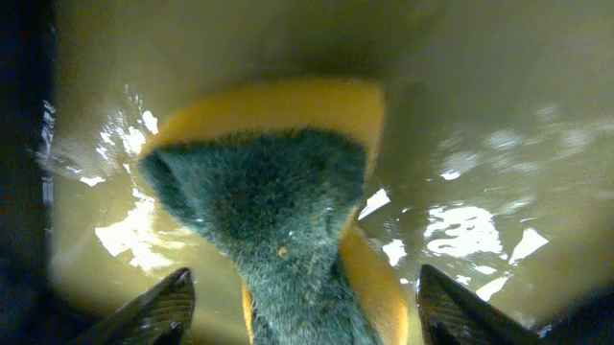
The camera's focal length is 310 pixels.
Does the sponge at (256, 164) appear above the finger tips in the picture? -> yes
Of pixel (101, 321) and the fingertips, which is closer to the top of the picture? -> the fingertips
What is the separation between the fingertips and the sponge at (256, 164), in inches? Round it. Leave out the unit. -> 2
